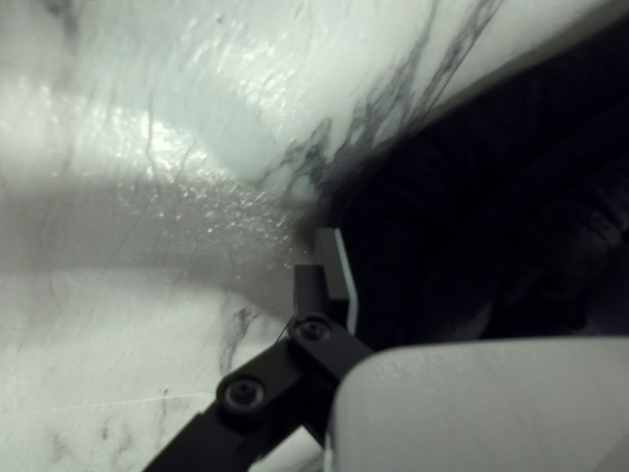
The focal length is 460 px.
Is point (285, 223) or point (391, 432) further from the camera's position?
point (285, 223)

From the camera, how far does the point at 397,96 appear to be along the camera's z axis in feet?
0.54

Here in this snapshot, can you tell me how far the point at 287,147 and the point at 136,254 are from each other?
66 millimetres

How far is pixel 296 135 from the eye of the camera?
0.511 feet

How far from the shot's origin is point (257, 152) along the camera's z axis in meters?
0.15

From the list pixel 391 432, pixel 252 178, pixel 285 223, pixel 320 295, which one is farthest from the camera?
pixel 285 223

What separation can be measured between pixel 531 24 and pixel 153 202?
14.3 cm

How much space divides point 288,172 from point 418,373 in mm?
103

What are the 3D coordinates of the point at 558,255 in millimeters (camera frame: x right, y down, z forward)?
(75, 6, 150)

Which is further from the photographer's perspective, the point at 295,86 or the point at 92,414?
the point at 92,414

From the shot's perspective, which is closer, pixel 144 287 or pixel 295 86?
pixel 295 86

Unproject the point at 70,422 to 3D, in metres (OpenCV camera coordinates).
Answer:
(-0.117, 0.089, 0.210)

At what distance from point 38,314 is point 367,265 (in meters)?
0.12

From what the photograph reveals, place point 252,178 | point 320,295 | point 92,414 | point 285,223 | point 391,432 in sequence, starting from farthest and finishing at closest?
point 92,414 → point 285,223 → point 252,178 → point 320,295 → point 391,432

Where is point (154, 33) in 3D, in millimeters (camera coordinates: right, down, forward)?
(-41, -52, 115)

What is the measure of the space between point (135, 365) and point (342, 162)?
0.421ft

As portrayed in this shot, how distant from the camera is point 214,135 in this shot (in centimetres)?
14.2

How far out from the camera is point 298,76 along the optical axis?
0.462 feet

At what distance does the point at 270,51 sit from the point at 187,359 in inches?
5.86

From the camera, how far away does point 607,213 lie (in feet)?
0.48

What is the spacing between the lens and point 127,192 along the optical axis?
0.463 ft

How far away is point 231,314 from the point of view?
20.7cm

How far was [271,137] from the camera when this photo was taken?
0.497 ft
